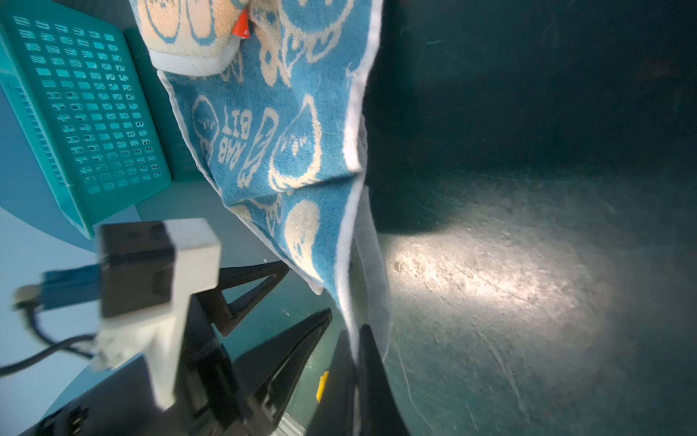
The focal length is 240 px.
Which lies at a shorter distance from the camera: the surface at x=565, y=96 or the surface at x=129, y=161?
surface at x=565, y=96
What depth does the camera see the surface at x=302, y=227 at in metres? Round it.
0.12
What distance is the surface at x=321, y=53 from the camera at in metres? Round it.
0.11
Of the surface at x=129, y=286 and the surface at x=108, y=123, is the latter farther from the camera?
yes
